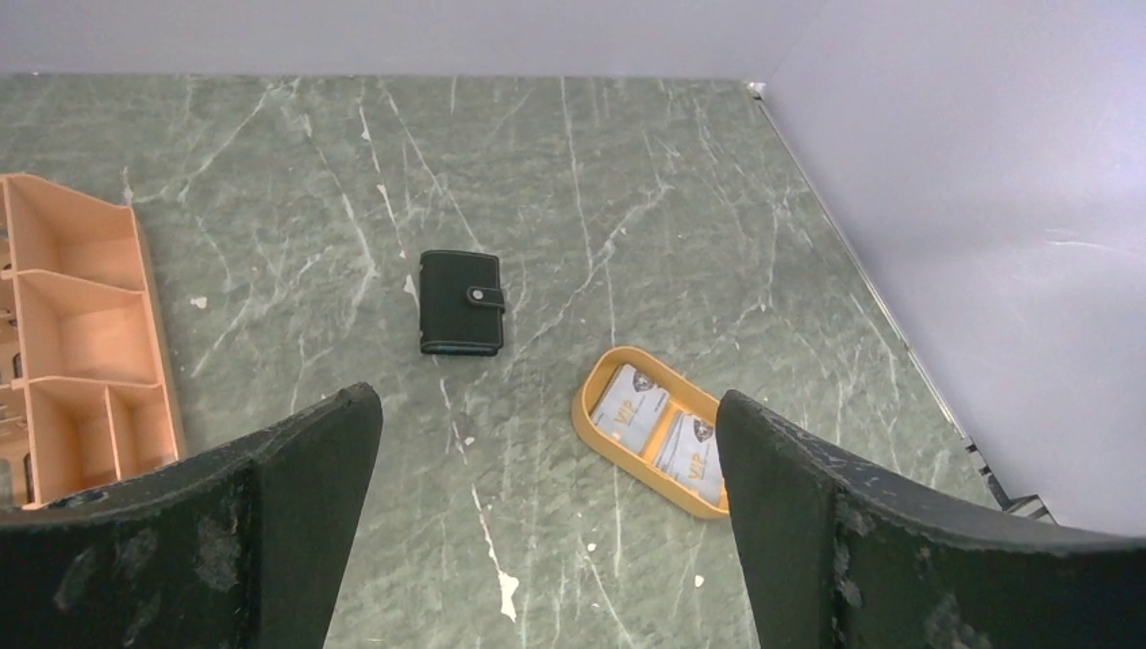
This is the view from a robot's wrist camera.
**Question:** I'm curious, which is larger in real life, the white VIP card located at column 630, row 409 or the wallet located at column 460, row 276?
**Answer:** wallet

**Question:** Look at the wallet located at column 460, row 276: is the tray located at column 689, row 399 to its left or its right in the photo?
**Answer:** right

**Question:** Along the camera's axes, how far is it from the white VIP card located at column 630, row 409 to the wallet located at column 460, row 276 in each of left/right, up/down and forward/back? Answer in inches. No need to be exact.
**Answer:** left: 7, up: 5 and forward: 0

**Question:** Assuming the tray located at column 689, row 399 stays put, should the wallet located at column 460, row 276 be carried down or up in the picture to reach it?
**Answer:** down

